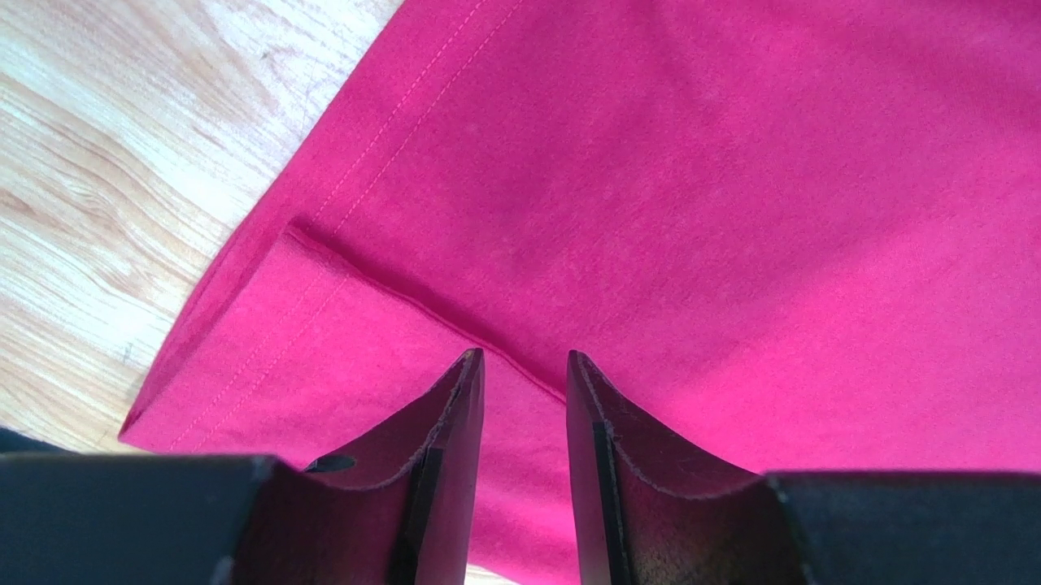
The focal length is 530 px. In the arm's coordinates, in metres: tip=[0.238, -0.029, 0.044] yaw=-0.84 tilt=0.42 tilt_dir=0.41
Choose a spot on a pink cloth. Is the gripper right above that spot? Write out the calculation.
Pink cloth: pixel (703, 189)
Going straight down, the gripper lands at: (510, 302)
Offset right in the picture ≈ 0.062 m
Offset up in the picture ≈ 0.038 m
Picture right, in the arm's axes = (cos(yaw), sin(yaw)) = (cos(-0.84), sin(-0.84)) = (0.667, -0.745)
Picture up, in the arm's axes = (-sin(yaw), cos(yaw)) = (0.745, 0.667)
Move = offset right · picture right + offset up · picture up = 0.062 · (0.667, -0.745) + 0.038 · (0.745, 0.667) = (0.070, -0.021) m
Target = tip + move = (0.238, -0.029) + (0.070, -0.021) = (0.308, -0.050) m
Distance to move = √(0.070² + (-0.021)²) = 0.073 m
Lined up (within 0.02 m)? 0.073 ≥ 0.02, so no
